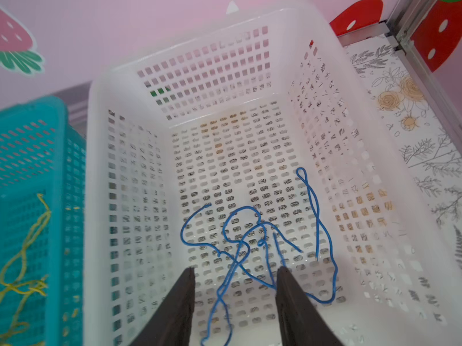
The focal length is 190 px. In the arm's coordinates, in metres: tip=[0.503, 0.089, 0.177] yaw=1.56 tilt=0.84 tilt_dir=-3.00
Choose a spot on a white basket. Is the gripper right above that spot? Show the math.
White basket: at (217, 144)
Spot straight below the gripper: (254, 258)
Gap right in the picture ≈ -0.050 m
Gap up in the picture ≈ 0.144 m
Picture right, in the arm's axes = (cos(yaw), sin(yaw)) = (cos(1.56), sin(1.56)) = (0.011, 1.000)
Picture up, in the arm's axes = (-sin(yaw), cos(yaw)) = (-1.000, 0.011)
Move = gap right × picture right + gap up × picture up = -0.050 × (0.011, 1.000) + 0.144 × (-1.000, 0.011) = (-0.145, -0.048) m
Goal = tip + move = (0.503, 0.089) + (-0.145, -0.048) = (0.358, 0.041) m
Length of the move = √((-0.145)² + (-0.048)²) = 0.153 m
Lined up (within 0.02 m)? 0.153 ≥ 0.02, so no
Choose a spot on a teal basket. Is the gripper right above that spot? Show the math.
Teal basket: at (22, 147)
Spot straight below the gripper: (254, 258)
Gap right in the picture ≈ -0.305 m
Gap up in the picture ≈ 0.133 m
Picture right, in the arm's axes = (cos(yaw), sin(yaw)) = (cos(1.56), sin(1.56)) = (0.011, 1.000)
Picture up, in the arm's axes = (-sin(yaw), cos(yaw)) = (-1.000, 0.011)
Move = gap right × picture right + gap up × picture up = -0.305 × (0.011, 1.000) + 0.133 × (-1.000, 0.011) = (-0.136, -0.304) m
Goal = tip + move = (0.503, 0.089) + (-0.136, -0.304) = (0.367, -0.215) m
Length of the move = √((-0.136)² + (-0.304)²) = 0.333 m
Lined up (within 0.02 m)? 0.333 ≥ 0.02, so no
